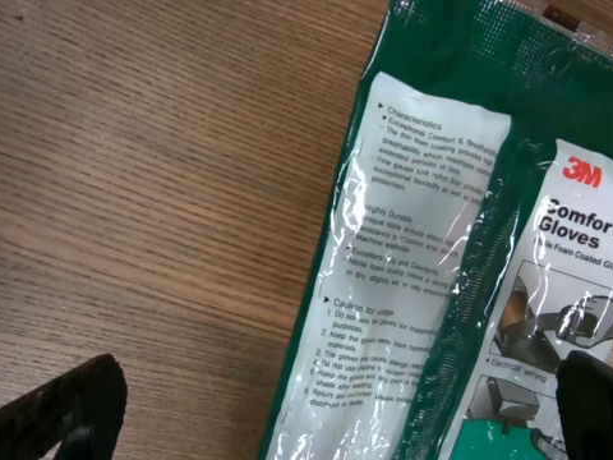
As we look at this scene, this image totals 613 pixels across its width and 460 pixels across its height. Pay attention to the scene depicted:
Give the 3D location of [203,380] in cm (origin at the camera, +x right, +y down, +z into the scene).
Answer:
(-3.7, 5.5, 15.6)

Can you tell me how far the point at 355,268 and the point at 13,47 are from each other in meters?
0.130

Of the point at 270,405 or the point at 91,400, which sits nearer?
the point at 91,400

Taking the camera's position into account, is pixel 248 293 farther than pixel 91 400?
Yes

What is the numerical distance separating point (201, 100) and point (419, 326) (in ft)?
0.363

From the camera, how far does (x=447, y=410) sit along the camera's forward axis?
156mm

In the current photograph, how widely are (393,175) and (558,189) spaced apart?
6.4 cm

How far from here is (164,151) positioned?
0.146m

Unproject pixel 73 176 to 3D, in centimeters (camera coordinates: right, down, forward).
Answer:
(-7.7, -1.8, 14.4)

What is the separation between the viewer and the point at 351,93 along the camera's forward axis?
15.0 cm

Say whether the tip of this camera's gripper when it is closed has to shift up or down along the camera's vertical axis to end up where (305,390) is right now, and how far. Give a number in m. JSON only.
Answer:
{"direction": "down", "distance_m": 0.022}

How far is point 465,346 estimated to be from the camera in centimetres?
15.3

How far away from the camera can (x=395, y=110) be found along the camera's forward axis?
0.141 metres

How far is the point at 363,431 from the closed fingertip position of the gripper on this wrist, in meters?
0.070

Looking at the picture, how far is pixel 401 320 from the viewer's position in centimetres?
14.7

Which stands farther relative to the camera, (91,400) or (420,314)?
(420,314)

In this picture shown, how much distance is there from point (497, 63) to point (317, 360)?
0.412 ft

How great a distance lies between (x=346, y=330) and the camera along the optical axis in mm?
144

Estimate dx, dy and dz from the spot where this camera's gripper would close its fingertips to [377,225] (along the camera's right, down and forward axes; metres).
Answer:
(0.017, -0.035, 0.047)

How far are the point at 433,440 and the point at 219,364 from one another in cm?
8.7

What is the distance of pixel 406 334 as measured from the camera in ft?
0.486

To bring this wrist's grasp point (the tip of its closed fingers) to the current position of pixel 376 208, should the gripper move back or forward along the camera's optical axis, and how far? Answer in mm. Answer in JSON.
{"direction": "forward", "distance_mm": 46}

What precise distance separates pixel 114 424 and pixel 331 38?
5.23 inches

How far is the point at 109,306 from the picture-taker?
14.9 centimetres

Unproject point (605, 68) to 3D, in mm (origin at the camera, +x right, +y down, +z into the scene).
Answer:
(120, -65, 155)
